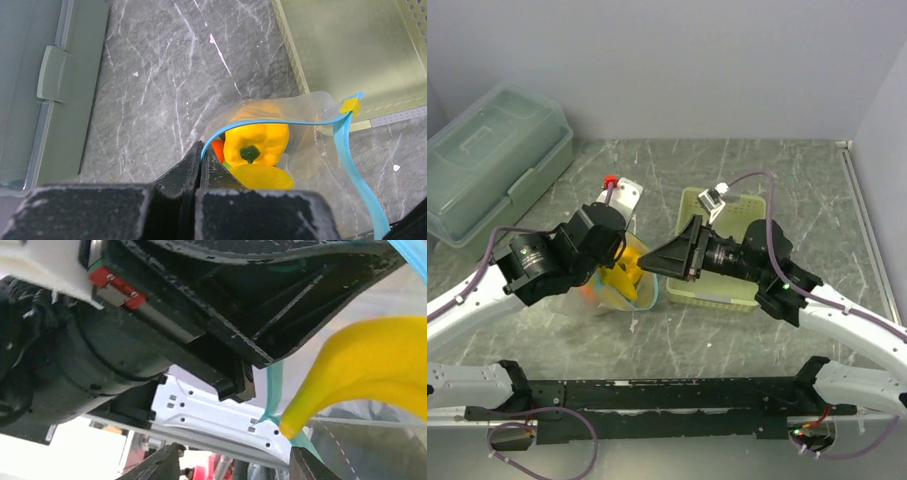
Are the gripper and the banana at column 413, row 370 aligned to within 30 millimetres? No.
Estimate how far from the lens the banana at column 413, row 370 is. Its depth is about 183 millimetres.
